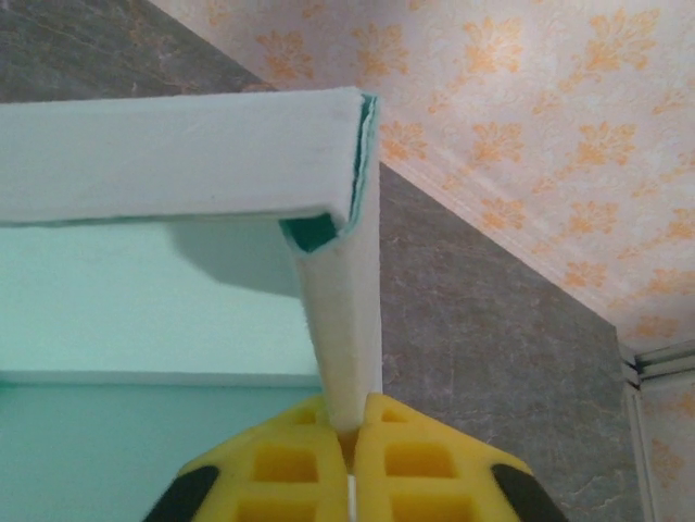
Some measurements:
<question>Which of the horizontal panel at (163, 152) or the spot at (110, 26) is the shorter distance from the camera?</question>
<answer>The horizontal panel at (163, 152).</answer>
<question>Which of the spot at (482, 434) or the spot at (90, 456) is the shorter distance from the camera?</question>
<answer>The spot at (90, 456).</answer>
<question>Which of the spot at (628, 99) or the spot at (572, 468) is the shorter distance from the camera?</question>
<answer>The spot at (628, 99).</answer>
